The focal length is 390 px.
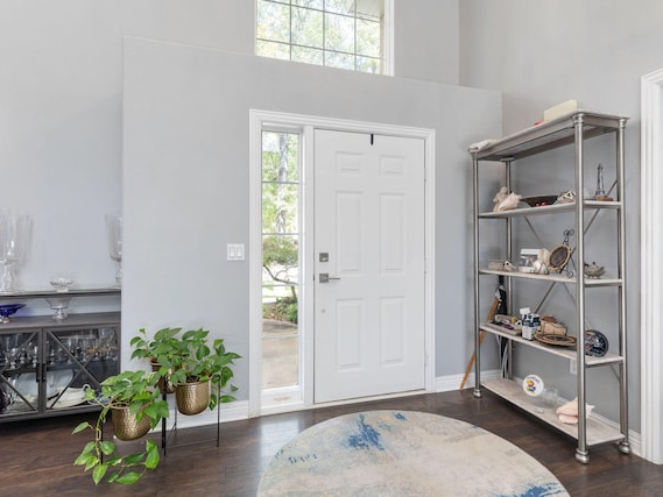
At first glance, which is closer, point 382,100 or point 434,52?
point 382,100

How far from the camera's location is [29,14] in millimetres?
2922

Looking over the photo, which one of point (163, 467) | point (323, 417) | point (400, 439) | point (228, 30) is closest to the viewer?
point (400, 439)

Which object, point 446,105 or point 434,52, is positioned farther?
point 434,52

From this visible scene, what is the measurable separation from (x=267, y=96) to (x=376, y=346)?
2.07 meters

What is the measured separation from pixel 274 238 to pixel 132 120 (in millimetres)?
1230

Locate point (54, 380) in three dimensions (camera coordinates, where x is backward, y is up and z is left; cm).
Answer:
(-264, -89, 187)

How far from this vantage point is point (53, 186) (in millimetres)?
2974

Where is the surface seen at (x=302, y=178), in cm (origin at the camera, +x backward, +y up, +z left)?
(-297, 54, 22)

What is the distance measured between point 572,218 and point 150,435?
318cm

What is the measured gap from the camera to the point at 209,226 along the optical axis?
268cm

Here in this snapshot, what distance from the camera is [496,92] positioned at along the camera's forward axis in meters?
3.32

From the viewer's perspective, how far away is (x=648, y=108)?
2135 mm

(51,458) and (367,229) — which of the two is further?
(367,229)

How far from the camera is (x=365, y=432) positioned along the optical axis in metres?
1.58

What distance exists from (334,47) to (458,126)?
4.50 feet

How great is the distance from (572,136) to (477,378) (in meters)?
1.93

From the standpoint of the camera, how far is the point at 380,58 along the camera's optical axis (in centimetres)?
375

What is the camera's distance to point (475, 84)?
3.62 meters

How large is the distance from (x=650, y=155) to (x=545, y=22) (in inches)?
54.6

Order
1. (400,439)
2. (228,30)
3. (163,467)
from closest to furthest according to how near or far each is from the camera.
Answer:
(400,439) < (163,467) < (228,30)

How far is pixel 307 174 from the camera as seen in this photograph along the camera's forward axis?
2895 mm

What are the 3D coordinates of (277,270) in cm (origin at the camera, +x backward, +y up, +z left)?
(-303, -17, 42)
